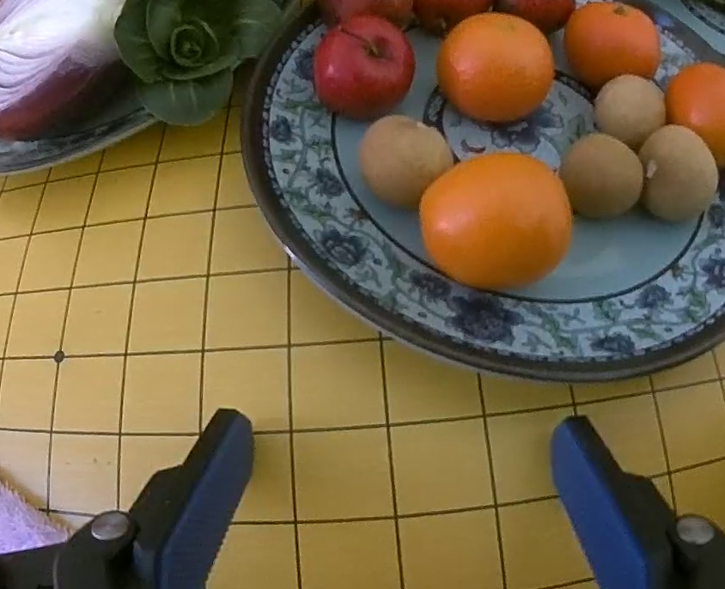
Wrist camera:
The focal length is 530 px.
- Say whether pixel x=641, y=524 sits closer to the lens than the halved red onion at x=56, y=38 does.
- Yes
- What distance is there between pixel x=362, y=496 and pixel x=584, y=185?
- About 98 millimeters
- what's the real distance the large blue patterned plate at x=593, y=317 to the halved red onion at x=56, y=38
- About 177 millimeters
